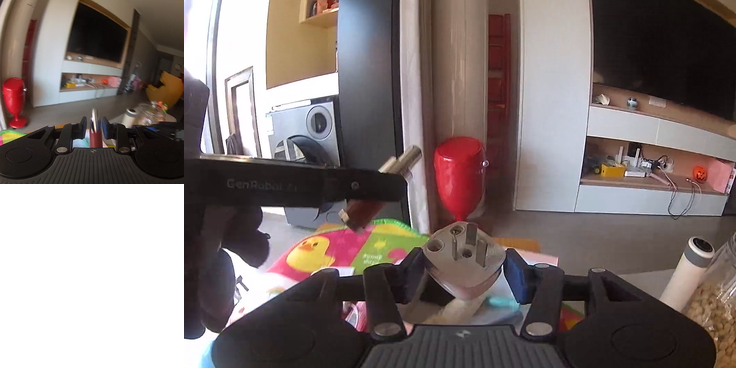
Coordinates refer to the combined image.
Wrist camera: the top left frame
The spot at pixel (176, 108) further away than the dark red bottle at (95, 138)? yes
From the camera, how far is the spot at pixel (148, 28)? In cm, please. 327.7 cm
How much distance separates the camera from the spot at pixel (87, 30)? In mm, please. 1708 mm
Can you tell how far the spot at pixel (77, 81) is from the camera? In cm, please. 223.1 cm
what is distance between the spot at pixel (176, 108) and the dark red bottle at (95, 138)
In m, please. 4.568 m
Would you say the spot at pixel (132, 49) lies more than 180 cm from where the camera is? yes
